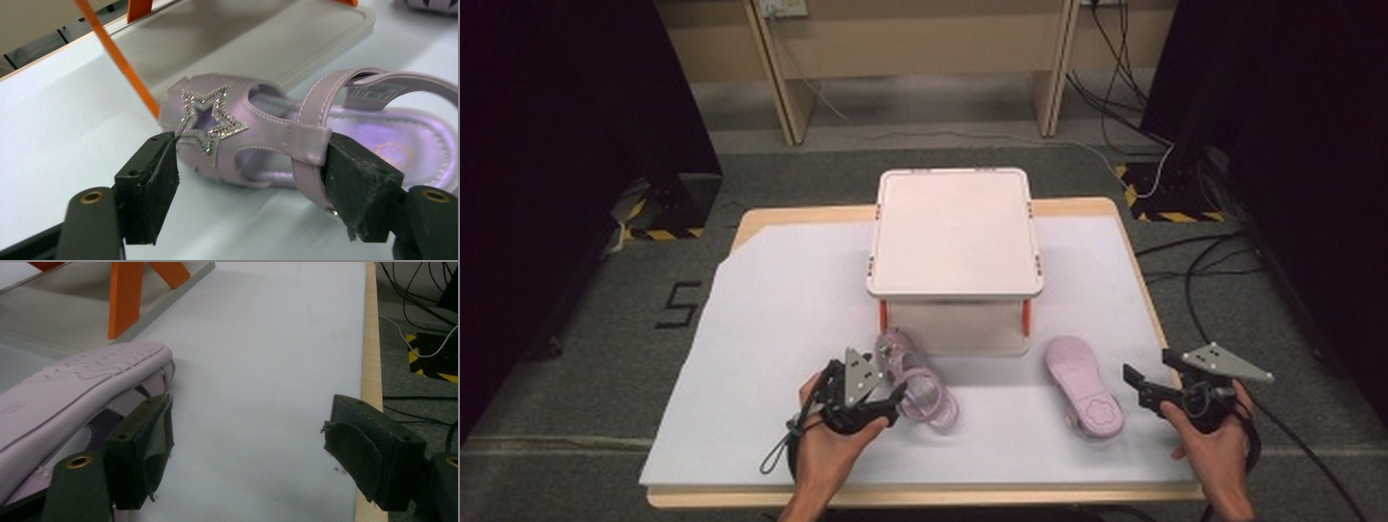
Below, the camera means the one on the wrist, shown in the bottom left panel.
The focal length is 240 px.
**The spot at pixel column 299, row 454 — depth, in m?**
0.144 meters.

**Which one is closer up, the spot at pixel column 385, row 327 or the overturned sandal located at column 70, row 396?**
The overturned sandal located at column 70, row 396.

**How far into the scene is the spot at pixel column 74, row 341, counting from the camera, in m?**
0.228 meters.

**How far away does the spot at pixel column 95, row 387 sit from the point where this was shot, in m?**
0.114 meters.

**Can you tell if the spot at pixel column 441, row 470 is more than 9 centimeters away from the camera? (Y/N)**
N.

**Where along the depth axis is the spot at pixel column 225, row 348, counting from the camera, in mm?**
216 millimeters.

